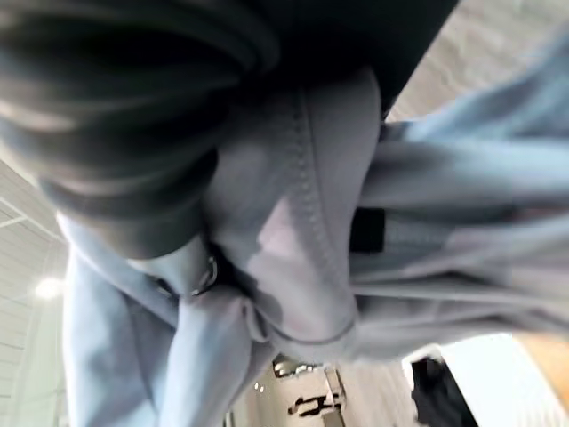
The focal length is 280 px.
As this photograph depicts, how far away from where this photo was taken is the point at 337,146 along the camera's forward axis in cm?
6.8

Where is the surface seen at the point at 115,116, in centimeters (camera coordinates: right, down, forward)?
(-2.8, -2.0, 5.0)

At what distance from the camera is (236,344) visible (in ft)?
0.28

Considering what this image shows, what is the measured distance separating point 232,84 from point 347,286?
0.06 meters

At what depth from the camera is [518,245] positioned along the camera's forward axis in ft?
0.27

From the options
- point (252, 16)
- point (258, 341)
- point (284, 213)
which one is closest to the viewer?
point (252, 16)

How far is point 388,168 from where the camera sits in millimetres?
83

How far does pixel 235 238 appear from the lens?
7.8cm

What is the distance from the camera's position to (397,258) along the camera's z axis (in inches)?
3.47

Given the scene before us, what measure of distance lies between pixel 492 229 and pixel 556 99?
4.4cm

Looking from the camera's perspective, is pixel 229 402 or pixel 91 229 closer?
pixel 91 229

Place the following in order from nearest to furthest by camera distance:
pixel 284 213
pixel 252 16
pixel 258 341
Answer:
pixel 252 16
pixel 284 213
pixel 258 341

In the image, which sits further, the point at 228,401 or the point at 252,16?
the point at 228,401

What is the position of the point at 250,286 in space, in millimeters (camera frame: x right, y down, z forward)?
(-6, 18, 86)

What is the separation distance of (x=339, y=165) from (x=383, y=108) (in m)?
0.04

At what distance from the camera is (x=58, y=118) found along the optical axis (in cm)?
4.9

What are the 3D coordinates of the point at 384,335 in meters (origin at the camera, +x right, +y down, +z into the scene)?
(0.047, 0.045, 0.116)

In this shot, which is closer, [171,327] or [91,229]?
[91,229]

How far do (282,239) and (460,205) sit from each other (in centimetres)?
5.6

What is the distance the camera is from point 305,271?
0.08m

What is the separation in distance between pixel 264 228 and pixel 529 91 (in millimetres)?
96

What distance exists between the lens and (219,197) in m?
0.07

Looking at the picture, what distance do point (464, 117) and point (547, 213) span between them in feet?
0.14
